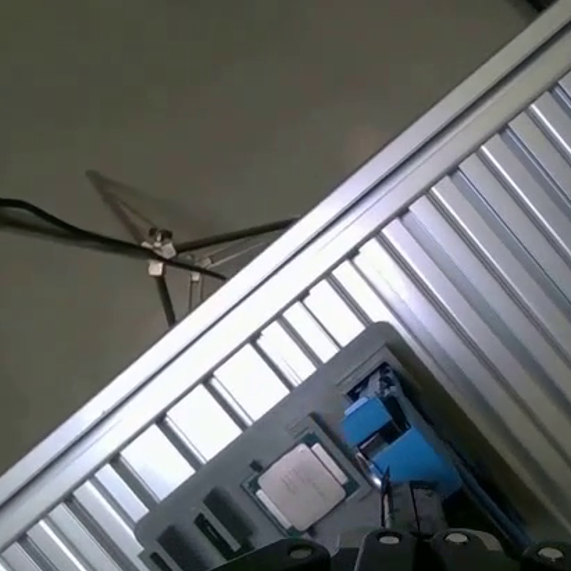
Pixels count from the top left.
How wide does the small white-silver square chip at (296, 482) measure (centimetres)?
3.8 cm.
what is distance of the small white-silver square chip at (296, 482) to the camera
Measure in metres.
0.330 m.
